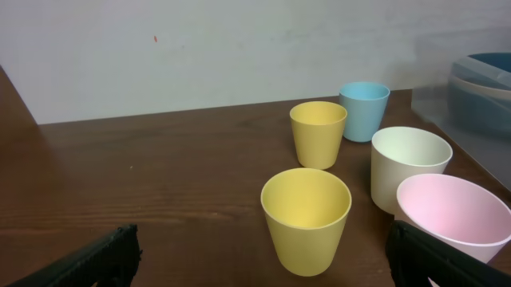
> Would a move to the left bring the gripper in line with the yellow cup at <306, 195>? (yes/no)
No.
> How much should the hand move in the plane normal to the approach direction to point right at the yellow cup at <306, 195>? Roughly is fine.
Right 51 mm, down 93 mm.
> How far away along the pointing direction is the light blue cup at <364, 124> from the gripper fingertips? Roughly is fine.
309 mm.
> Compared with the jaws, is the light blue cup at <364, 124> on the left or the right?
Right.
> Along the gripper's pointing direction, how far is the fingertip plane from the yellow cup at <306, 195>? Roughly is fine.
145 mm.
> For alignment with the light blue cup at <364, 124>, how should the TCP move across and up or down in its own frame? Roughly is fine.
Right 169 mm, down 80 mm.
